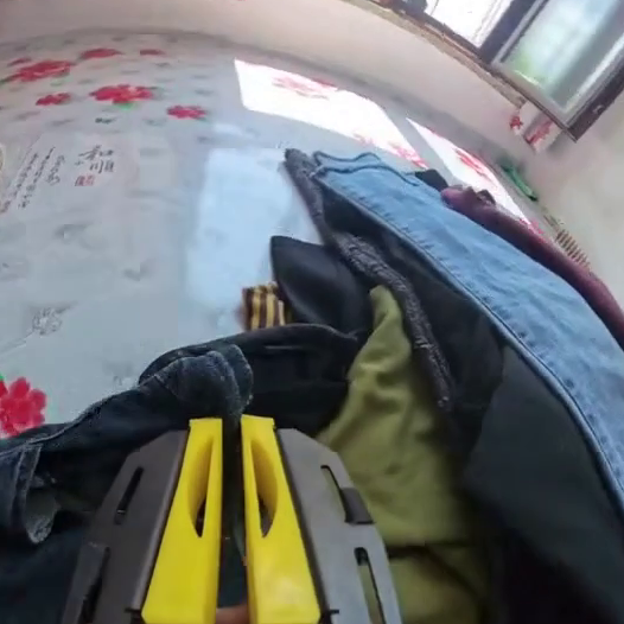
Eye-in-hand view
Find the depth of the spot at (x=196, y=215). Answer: 431 mm
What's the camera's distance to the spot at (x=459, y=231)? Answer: 439 mm
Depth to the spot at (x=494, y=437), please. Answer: 224 mm
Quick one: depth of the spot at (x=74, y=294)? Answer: 293 mm
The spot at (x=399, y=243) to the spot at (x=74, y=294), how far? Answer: 373 mm
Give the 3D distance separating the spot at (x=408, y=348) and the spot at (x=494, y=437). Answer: 120 mm
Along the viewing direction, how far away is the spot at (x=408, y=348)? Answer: 323 mm
